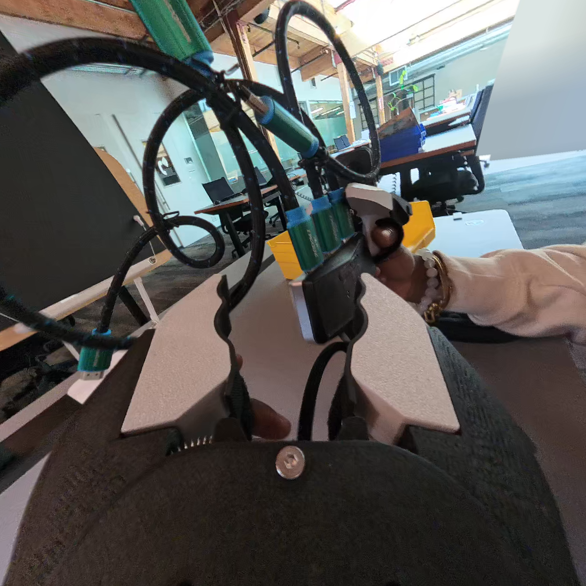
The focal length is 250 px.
Query: If you measured from the camera, how much farther would the surface at [158, 298] be than the surface at [149, 338]?
A) 190 cm
B) 424 cm
C) 127 cm
D) 284 cm
Result: D) 284 cm
Query: distance the surface at [76, 313] and the surface at [149, 338]
A) 214 cm
B) 439 cm
Result: B) 439 cm
Query: Please tell me the depth of the surface at [9, 59] as seen from the camera.
A) 6 cm
B) 3 cm
C) 2 cm
D) 4 cm
Result: A) 6 cm
Query: how far apart the surface at [551, 470] and the surface at [9, 59]
A) 34 cm
B) 62 cm
Result: A) 34 cm
Query: I'm trying to figure out how much farther back the surface at [458, 45] is than the surface at [551, 470]. Any idea?
A) 887 cm
B) 450 cm
C) 228 cm
D) 1748 cm
Result: B) 450 cm
Query: Is distance camera to the surface at [521, 169] smaller than 600 cm?
A) Yes
B) No
Result: A) Yes
Query: Need depth of the surface at [76, 313] from the camera.
A) 565 cm
B) 336 cm
Result: B) 336 cm
Query: Straight-line distance, the surface at [521, 169] to the surface at [458, 45]?
A) 160 cm
B) 33 cm
C) 353 cm
D) 73 cm
Result: C) 353 cm
